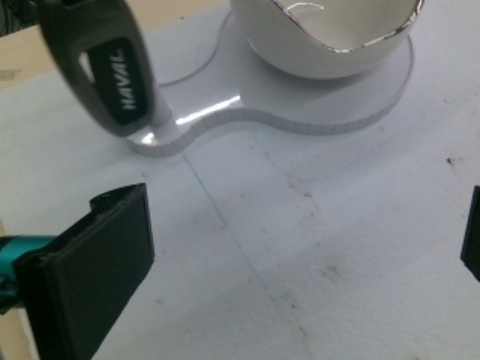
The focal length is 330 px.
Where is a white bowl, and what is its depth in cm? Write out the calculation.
Pixel: (321, 51)
Opposite edges: (249, 39), (404, 39)
Apparent size = 404 - 249 = 155 px
Physical size ~ 10.4 cm
Depth = focal length * physical size / apparent size = 330 * 10.4 / 155 = 22.1 cm
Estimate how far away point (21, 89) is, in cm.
26.9
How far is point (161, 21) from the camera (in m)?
0.318
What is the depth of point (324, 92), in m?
0.259
